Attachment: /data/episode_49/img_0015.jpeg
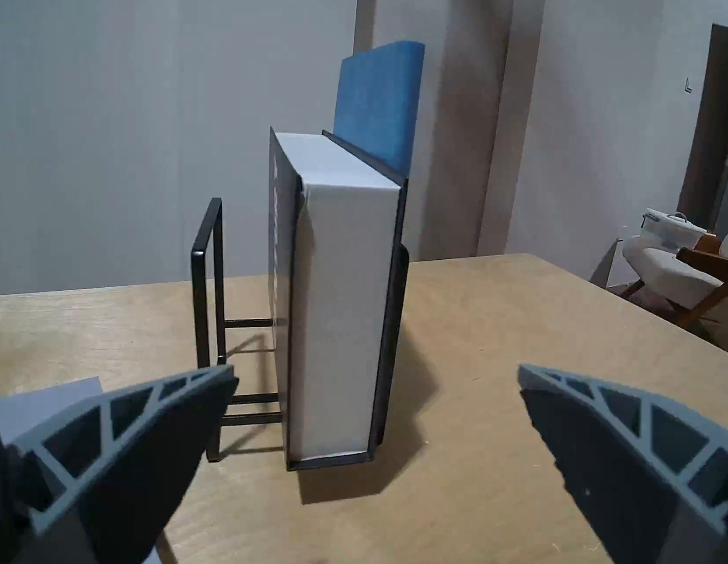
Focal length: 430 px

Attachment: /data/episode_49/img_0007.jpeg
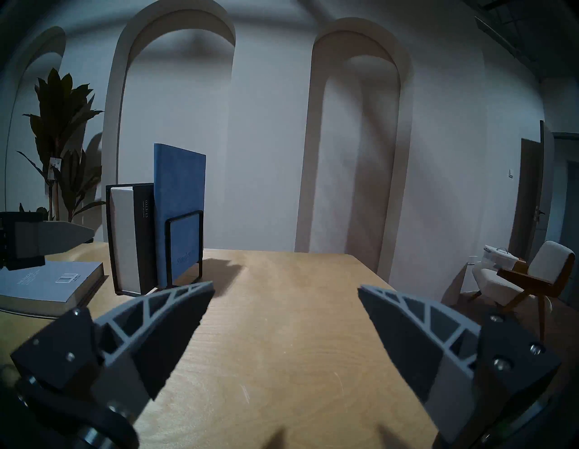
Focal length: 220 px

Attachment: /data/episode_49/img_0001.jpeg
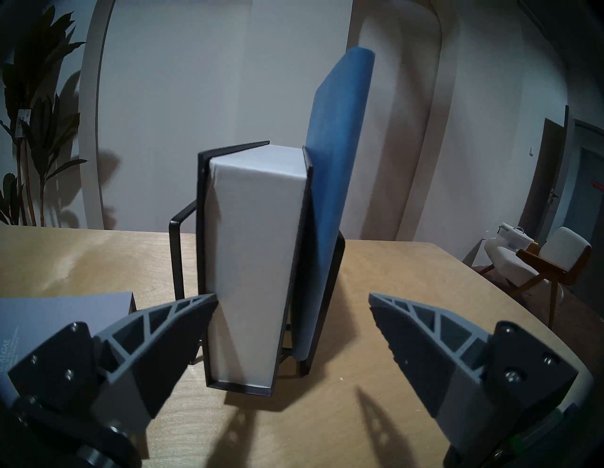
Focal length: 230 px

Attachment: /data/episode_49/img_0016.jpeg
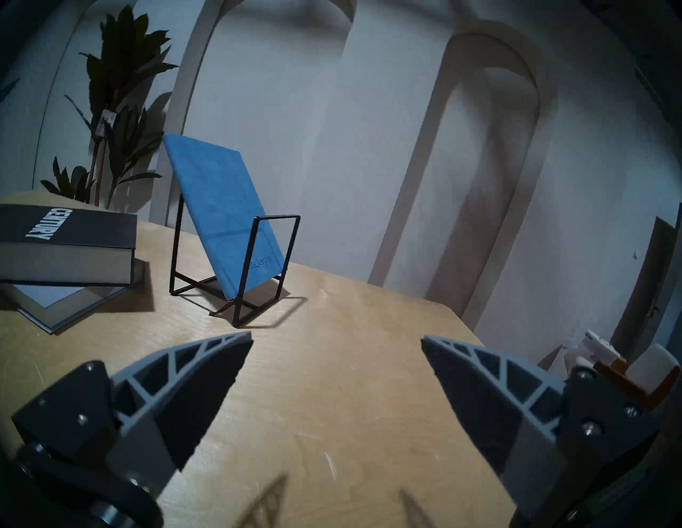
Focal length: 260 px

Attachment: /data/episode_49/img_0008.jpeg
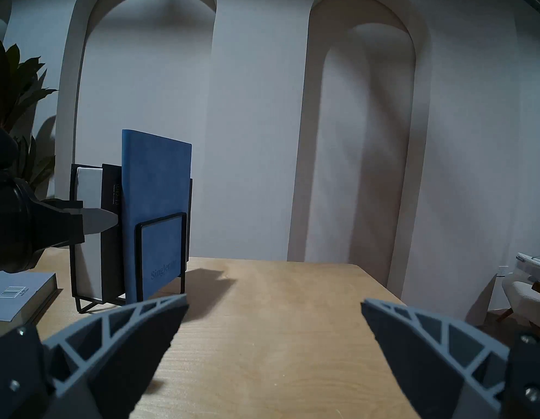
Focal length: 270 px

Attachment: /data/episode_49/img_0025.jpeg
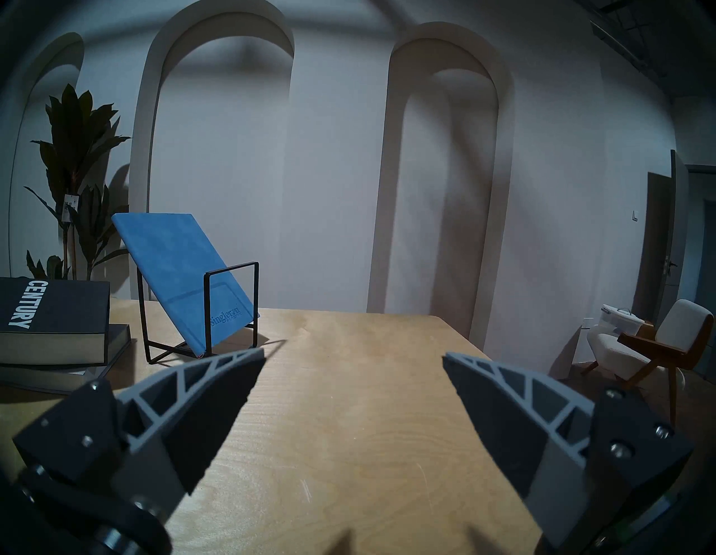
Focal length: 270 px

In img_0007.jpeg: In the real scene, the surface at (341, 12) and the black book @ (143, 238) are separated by 188 centimeters, point to point.
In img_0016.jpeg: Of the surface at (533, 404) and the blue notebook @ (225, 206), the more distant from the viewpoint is the blue notebook @ (225, 206).
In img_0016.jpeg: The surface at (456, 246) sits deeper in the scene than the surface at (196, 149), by 136 centimeters.
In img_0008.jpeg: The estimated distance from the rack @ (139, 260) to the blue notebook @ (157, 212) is 7 centimeters.
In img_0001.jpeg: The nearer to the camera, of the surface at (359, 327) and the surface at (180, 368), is the surface at (180, 368).
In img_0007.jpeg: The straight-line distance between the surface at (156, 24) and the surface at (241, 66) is 82 centimeters.
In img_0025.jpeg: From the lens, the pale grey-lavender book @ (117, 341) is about 34 centimeters away.
